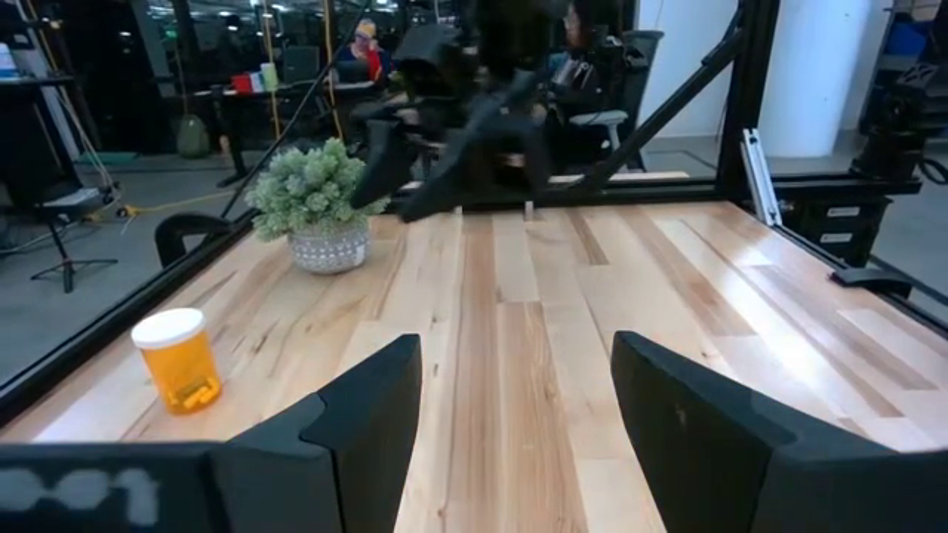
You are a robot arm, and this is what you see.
Measure the sideways offset of the white cap from the jaws.
a. 0.228 m to the left
b. 0.228 m to the right
Answer: a
How much reach is still needed along the approach axis to get level with the white cap?
a. 0.903 m
b. 0.434 m
c. 0.208 m
d. 1.880 m
Answer: c
